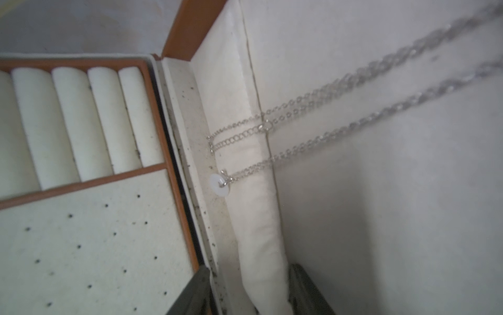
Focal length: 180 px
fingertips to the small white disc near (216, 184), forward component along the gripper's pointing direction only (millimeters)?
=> 29 mm
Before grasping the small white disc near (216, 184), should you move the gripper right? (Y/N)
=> N
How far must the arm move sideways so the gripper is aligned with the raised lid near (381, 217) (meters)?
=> right by 0.047 m
